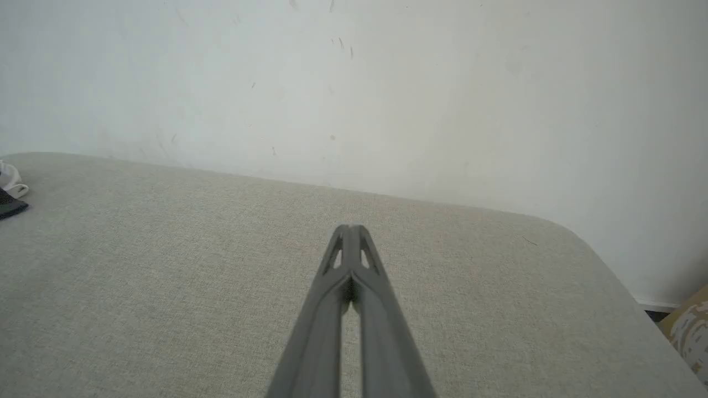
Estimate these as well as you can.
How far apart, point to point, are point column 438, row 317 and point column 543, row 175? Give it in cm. about 42.0cm
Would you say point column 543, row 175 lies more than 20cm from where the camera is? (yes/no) yes
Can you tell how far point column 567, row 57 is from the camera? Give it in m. about 0.406m
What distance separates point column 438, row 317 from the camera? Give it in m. about 0.256m
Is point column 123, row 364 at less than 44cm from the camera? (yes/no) yes
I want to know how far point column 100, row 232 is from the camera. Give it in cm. about 30.0cm
